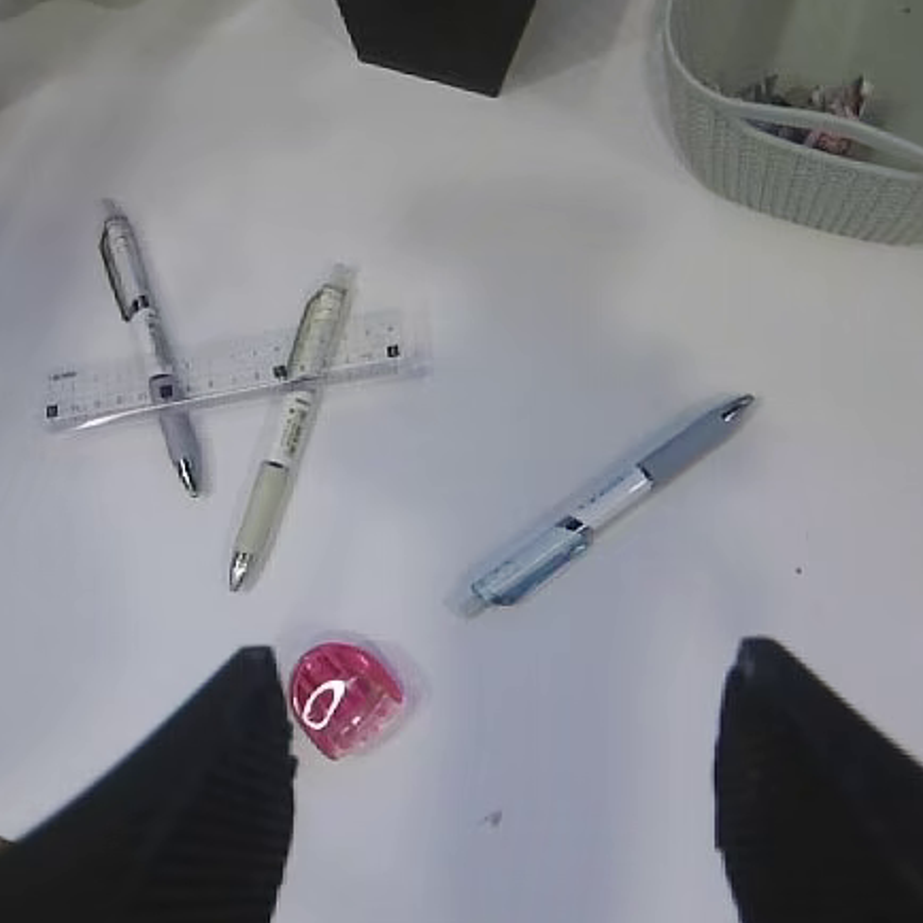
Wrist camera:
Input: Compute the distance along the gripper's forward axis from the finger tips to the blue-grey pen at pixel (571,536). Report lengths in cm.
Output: Something like 26.4 centimetres.
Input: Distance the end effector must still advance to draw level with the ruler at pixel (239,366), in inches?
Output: Looks like 13.1 inches.
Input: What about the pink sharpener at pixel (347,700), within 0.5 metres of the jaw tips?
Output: Yes.
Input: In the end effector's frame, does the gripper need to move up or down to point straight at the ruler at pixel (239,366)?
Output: In the tool frame, pointing straight at the ruler at pixel (239,366) requires the gripper to move down.
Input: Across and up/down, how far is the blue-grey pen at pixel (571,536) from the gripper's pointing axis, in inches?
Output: The in-plane displacement from the gripper axis to the blue-grey pen at pixel (571,536) amounts to 1.4 inches to the right and 5.1 inches down.
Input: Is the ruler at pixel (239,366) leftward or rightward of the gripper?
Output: Left for the ruler at pixel (239,366).
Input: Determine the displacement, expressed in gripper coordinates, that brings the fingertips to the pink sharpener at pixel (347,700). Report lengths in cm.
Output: It's 5.3 centimetres to the left, 17.9 centimetres down and 22.7 centimetres forward.
